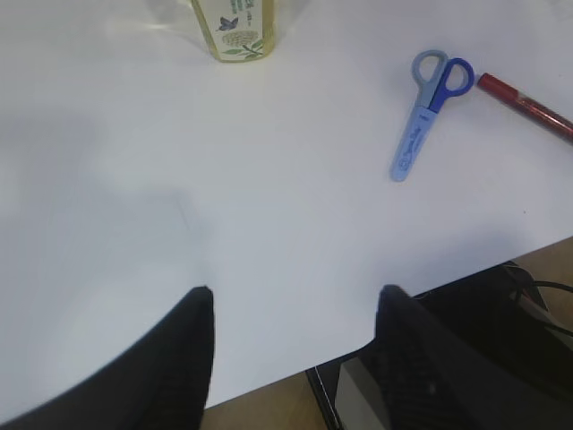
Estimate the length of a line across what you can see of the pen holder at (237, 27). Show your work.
Physical size ≈ 5.8 cm
Edges: (202, 31), (274, 31)
Size in pixels = 274 - 202 = 72 px
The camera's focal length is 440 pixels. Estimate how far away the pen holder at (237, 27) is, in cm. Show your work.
Distance = focal length × physical size / size in pixels = 440 × 5.8 / 72 = 35.4 cm
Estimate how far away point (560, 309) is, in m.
1.16
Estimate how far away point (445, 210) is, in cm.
38.3
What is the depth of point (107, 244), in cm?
37.6
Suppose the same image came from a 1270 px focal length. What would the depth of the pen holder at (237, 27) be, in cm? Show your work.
Distance = focal length × physical size / size in pixels = 1270 × 5.8 / 72 = 102.3 cm
